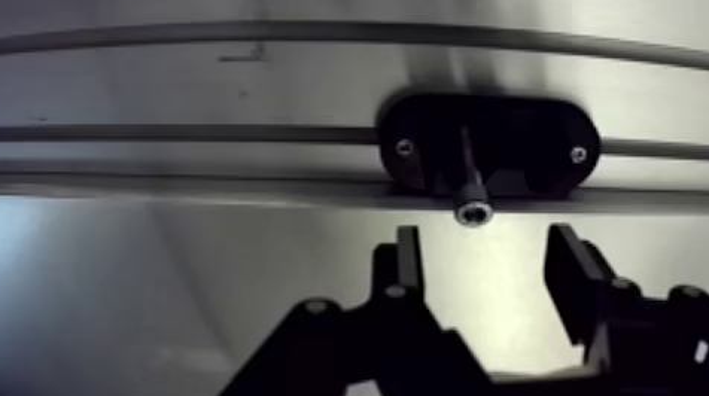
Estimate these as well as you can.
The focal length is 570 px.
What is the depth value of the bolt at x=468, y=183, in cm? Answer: 22.4
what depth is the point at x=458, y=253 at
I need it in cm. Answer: 28.2
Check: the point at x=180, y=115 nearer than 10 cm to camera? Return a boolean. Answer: false
